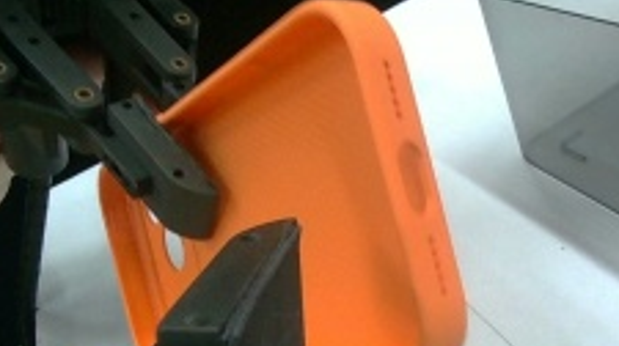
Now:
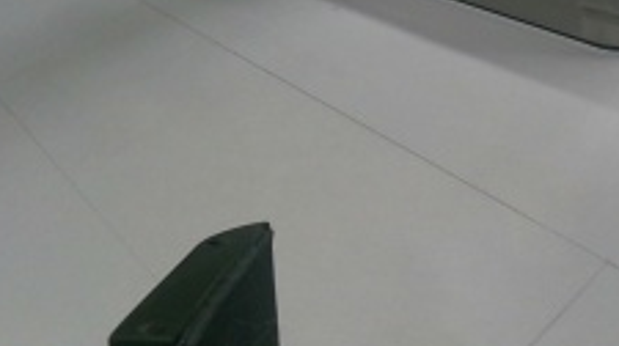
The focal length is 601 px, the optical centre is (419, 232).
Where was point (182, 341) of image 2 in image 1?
on the gripper
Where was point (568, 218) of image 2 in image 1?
out of view
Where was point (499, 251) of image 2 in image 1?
out of view
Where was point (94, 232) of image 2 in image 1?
out of view
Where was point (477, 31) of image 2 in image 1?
out of view
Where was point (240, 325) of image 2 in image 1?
on the gripper
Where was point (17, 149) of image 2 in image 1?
out of view
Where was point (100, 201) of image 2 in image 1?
out of view
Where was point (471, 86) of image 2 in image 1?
out of view
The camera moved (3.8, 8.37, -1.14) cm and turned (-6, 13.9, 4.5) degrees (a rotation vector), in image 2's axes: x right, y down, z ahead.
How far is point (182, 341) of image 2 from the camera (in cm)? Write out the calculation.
Same point in image 1: it moves with the camera, so can't triangulate
Depth ≈ 6.6 cm
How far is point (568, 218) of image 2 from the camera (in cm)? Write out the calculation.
Same point in image 1: out of view, so can't triangulate
Depth ≈ 18.0 cm
